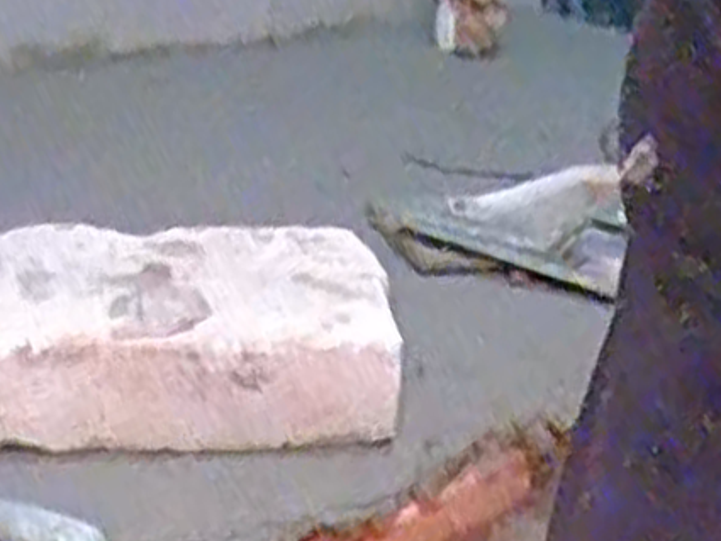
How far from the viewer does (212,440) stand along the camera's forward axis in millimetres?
782

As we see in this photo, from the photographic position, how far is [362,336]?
790 millimetres

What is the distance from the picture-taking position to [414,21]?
6.559 feet

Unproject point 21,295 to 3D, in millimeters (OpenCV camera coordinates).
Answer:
(-212, 16, 812)

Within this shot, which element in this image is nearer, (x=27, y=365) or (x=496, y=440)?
(x=27, y=365)

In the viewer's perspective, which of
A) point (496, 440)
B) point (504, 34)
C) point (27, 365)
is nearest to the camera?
point (27, 365)

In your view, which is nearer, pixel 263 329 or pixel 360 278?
pixel 263 329

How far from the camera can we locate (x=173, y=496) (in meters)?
0.776

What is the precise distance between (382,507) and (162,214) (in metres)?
1.007

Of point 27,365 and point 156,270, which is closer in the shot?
point 27,365

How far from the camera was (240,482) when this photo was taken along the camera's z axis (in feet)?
2.564

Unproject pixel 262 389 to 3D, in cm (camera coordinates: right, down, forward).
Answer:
(-5.9, 7.2, 78.1)

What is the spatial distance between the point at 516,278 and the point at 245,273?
289mm

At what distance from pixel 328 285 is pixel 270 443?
130mm

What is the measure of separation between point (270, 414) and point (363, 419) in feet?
0.192

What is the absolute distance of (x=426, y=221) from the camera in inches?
45.32

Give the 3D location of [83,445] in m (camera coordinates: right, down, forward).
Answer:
(-0.164, 0.103, 0.768)

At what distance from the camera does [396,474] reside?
2.616ft

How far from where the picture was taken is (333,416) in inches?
31.31

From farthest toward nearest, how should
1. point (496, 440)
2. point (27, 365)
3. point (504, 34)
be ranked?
point (504, 34)
point (496, 440)
point (27, 365)

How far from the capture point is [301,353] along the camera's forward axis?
30.50 inches

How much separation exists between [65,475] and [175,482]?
6.5cm

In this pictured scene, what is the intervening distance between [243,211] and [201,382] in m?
1.053
